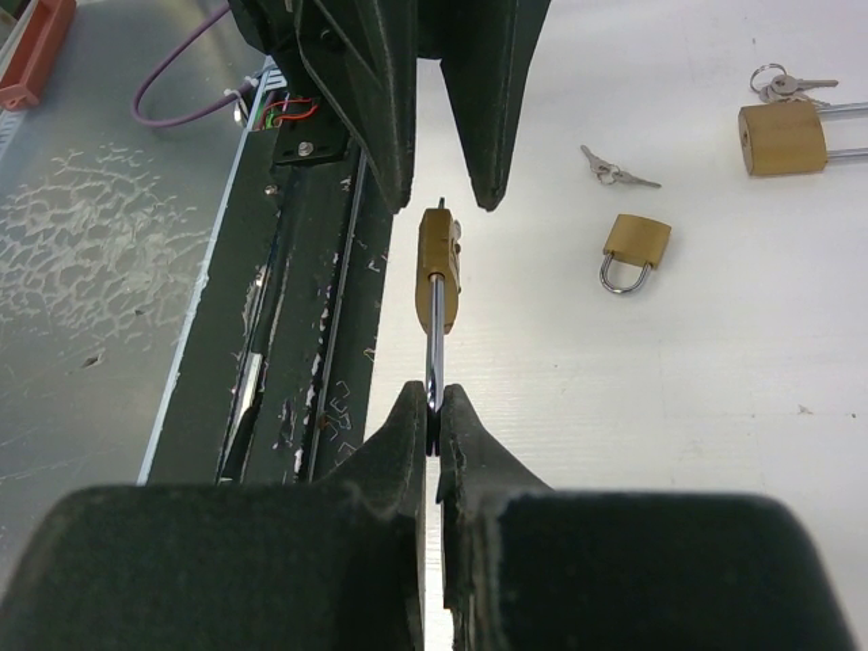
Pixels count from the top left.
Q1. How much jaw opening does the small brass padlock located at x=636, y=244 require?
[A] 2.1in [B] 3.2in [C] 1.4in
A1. C

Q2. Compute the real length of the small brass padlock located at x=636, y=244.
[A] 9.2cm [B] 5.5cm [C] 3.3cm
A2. B

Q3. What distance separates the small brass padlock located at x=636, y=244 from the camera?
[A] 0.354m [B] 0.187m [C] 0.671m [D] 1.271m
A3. A

